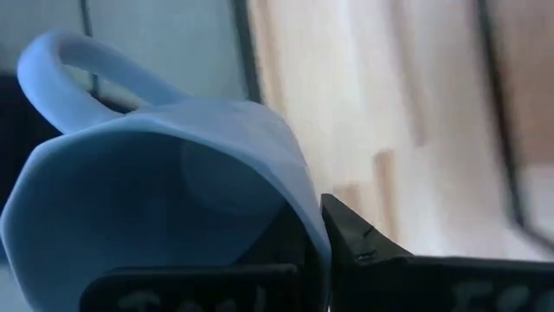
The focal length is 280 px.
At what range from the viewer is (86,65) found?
97 millimetres

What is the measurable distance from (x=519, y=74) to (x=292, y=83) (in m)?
0.176

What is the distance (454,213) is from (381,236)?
0.191 metres

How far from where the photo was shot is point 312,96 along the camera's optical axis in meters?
0.265

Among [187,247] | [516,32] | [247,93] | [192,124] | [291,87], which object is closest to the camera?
[192,124]

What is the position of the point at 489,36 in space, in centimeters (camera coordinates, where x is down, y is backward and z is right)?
(-8.8, -20.3, 15.5)

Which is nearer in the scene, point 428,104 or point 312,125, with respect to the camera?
point 428,104

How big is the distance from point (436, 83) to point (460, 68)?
0.018 metres

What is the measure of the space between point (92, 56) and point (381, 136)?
212mm

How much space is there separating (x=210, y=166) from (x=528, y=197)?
0.737 ft

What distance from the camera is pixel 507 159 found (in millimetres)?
205

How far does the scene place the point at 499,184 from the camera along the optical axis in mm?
208

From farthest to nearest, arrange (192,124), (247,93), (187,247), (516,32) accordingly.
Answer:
(247,93)
(516,32)
(187,247)
(192,124)

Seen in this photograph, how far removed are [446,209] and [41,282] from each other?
250 millimetres

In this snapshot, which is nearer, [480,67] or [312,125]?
[480,67]

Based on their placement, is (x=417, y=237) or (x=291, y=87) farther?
(x=291, y=87)

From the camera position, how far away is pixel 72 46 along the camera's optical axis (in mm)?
89

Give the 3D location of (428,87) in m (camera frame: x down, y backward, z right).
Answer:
(-0.056, -0.223, 0.120)

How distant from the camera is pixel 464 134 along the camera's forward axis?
215 millimetres

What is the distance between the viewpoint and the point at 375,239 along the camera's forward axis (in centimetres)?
6.9

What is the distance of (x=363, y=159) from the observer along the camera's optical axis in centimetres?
25.0

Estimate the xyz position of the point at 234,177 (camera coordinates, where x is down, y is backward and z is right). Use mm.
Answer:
(10, -142, -22)

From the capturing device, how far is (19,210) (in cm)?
6.9
